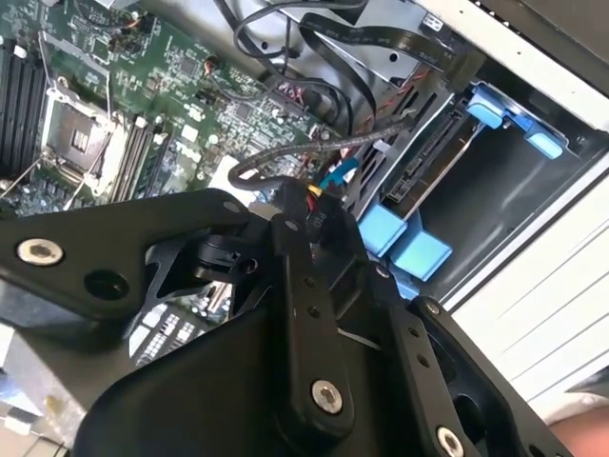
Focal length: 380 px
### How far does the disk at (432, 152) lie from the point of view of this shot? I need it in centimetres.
19 centimetres

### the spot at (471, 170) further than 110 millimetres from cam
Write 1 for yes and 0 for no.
1

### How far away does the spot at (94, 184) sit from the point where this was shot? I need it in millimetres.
391 millimetres

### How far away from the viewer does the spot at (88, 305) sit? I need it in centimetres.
6 centimetres

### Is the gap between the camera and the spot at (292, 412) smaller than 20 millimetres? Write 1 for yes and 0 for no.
0

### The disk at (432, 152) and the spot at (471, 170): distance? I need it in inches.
4 inches

